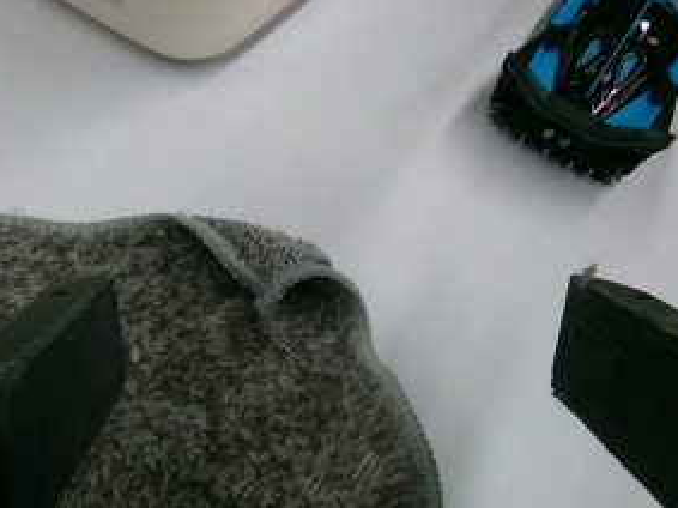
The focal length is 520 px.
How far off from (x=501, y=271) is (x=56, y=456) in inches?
6.62

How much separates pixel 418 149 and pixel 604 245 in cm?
8.3

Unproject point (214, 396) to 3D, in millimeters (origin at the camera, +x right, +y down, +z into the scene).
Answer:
(-33, 38, 134)

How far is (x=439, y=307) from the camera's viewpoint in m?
0.19

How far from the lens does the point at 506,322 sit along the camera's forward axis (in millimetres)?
192

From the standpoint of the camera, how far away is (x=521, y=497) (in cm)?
16.4

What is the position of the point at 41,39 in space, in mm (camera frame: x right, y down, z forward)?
(-141, -102, 235)

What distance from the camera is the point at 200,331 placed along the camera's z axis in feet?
0.48

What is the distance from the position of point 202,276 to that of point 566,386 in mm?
106

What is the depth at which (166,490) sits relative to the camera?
116 mm

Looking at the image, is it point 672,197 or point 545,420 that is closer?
point 545,420

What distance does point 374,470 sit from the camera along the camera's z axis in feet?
0.39

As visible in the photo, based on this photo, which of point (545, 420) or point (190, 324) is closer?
point (190, 324)

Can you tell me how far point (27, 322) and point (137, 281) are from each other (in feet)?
0.31

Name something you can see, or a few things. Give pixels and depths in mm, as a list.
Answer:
- grey cloth (240,396): 136 mm

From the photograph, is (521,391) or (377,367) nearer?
(377,367)

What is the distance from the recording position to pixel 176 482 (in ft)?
0.38

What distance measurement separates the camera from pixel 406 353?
0.596 feet
